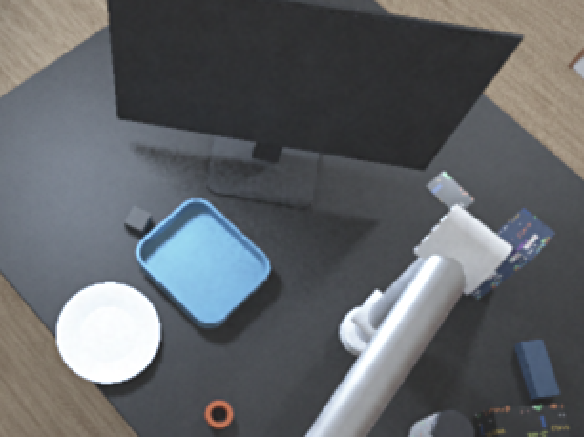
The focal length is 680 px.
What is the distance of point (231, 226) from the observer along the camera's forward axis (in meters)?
1.322

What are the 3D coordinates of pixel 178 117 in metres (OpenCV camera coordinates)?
(-0.216, -0.190, 1.299)

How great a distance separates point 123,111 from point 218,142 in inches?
8.57

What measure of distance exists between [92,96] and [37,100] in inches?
4.58

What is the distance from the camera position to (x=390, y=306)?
1.053 meters

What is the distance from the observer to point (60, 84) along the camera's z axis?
4.691 ft

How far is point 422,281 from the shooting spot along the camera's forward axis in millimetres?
789

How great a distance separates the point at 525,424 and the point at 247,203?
0.643m

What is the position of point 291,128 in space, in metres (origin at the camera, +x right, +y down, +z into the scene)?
(-0.007, -0.163, 1.302)

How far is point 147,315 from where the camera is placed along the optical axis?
1234mm

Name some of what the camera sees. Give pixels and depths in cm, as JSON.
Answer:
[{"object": "card", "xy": [449, 191], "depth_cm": 148.3}, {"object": "block", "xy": [537, 369], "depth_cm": 132.2}]

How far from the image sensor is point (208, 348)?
1.246 m

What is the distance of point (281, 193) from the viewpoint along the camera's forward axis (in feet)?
4.597

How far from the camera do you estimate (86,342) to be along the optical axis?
3.941 feet
